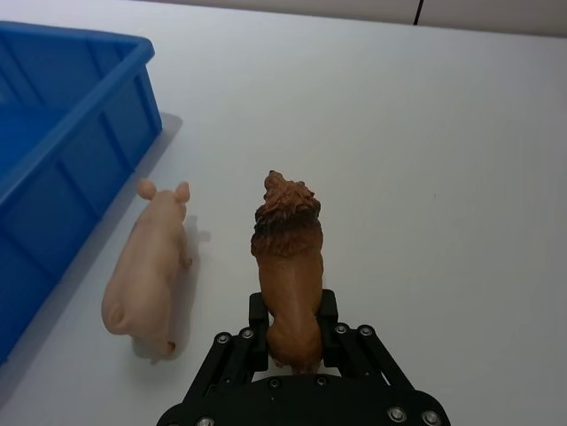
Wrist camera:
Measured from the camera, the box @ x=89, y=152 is 8.4 inches away.
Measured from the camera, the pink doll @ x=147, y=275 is 6.3 inches away.
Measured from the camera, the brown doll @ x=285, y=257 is 6.0 inches away.
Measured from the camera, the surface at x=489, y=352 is 7.2 inches away.
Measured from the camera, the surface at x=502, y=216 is 9.5 inches away.
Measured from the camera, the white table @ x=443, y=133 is 11.7 inches away.
